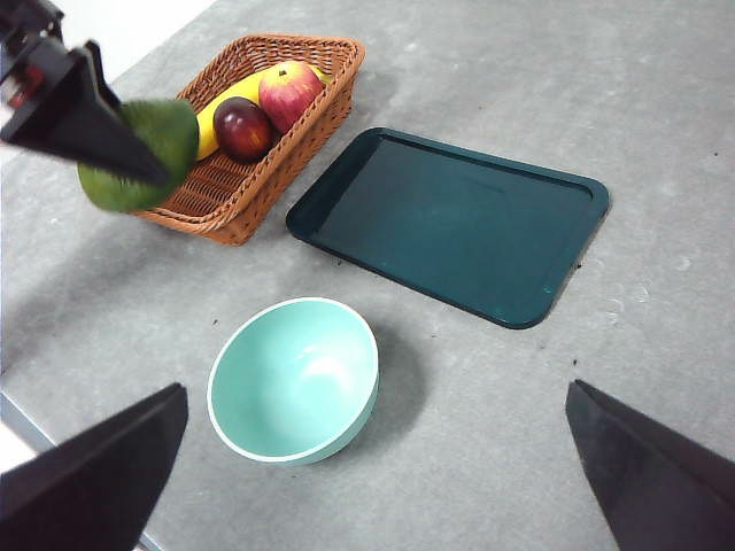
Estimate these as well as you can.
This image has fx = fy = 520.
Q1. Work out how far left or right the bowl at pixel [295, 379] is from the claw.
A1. left by 63 millimetres

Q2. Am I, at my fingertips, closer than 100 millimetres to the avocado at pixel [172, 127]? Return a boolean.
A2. false

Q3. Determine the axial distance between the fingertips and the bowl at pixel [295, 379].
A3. 241 millimetres

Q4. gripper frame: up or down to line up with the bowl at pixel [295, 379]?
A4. down

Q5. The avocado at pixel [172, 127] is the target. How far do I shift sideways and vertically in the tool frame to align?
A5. left by 133 millimetres / up by 38 millimetres

